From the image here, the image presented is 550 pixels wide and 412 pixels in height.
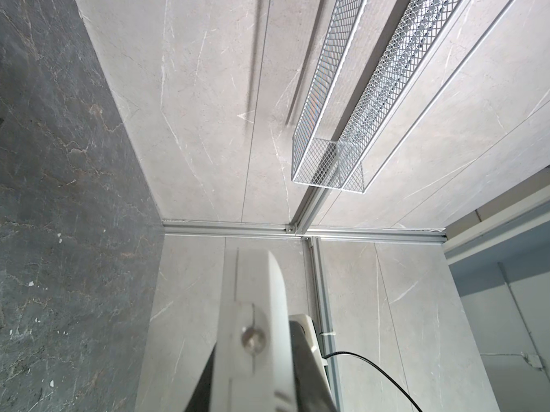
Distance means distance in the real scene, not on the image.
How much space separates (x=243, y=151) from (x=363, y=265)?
0.577 meters

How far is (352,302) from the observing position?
862mm

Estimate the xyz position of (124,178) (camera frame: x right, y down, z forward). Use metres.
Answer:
(-0.262, -0.046, 0.458)

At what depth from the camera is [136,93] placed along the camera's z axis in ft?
1.403

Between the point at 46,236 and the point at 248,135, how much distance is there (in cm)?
35.6

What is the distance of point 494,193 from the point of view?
2.542 ft

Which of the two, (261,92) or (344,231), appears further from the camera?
(344,231)

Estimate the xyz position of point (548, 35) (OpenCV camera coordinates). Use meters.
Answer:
(0.382, -0.224, 0.385)

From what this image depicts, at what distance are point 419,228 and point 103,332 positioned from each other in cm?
94.9

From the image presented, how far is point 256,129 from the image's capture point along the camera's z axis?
1.710ft

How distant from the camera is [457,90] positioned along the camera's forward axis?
461 millimetres

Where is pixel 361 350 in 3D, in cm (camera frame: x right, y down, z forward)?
(23.9, 37.6, 80.7)

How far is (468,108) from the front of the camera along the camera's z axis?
49.7cm

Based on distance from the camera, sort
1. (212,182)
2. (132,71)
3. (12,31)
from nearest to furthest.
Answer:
(12,31) < (132,71) < (212,182)

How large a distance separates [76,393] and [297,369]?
1.421 ft

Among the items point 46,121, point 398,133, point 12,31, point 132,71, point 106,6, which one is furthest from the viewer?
point 398,133

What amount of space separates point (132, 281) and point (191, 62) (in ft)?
1.322

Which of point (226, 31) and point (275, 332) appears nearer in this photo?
point (275, 332)

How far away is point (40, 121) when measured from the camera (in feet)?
0.806

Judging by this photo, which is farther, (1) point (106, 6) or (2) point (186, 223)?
(2) point (186, 223)

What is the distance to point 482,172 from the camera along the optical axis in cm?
68.5

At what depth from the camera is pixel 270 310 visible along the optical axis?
0.226 feet

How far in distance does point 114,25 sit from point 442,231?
1090mm
